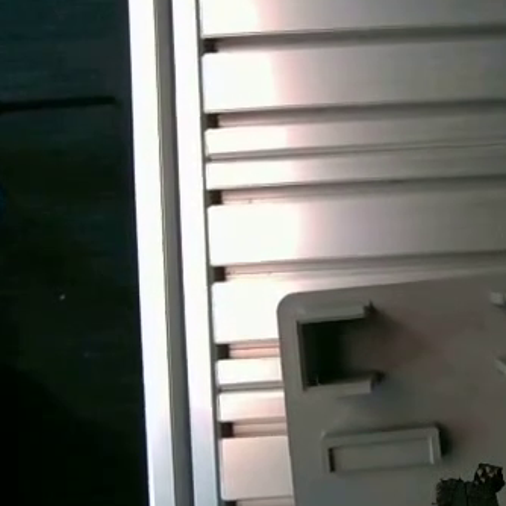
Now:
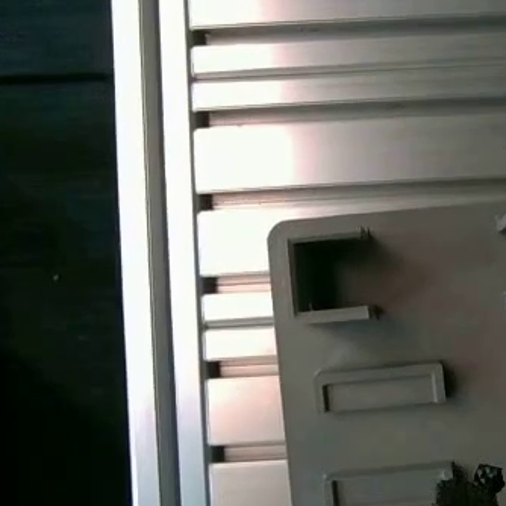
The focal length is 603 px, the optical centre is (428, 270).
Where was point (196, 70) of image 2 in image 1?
[209, 151]
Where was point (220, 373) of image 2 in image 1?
[233, 432]
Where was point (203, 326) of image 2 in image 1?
[217, 390]
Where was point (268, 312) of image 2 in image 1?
[278, 377]
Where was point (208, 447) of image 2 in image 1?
[222, 502]
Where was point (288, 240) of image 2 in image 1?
[296, 321]
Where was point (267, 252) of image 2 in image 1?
[276, 322]
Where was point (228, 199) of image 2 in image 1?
[239, 270]
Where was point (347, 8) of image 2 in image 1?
[351, 93]
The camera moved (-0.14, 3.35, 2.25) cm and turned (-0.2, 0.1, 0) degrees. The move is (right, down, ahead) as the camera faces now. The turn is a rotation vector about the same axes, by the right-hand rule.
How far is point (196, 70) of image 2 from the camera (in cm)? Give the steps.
In image 1: (209, 151)
Lens distortion: small
With the camera's turn undone = (209, 151) rotated by (0.2, -0.1, 0) degrees = (208, 149)
Shift in y = 149 - 70 = 79 px
Pixels from centre = 149 - 270 = -121 px
Depth = (focal length * move down - pixels from centre * move ahead) / shift = (603 * 3.35 - (-121) * 2.25) / 79 = (2020.05 - (-272.25)) / 79 = 2292.3 / 79 = 29.0 cm
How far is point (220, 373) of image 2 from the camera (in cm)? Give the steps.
In image 1: (233, 432)
Lens distortion: small
With the camera's turn undone = (233, 432) rotated by (0.2, -0.1, 0) degrees = (232, 430)
Shift in y = 430 - 373 = 57 px
Pixels from centre = 430 - 270 = 160 px
Depth = (focal length * move down - pixels from centre * move ahead) / shift = (603 * 3.35 - 160 * 2.25) / 57 = (2020.05 - 360) / 57 = 1660.05 / 57 = 29.1 cm
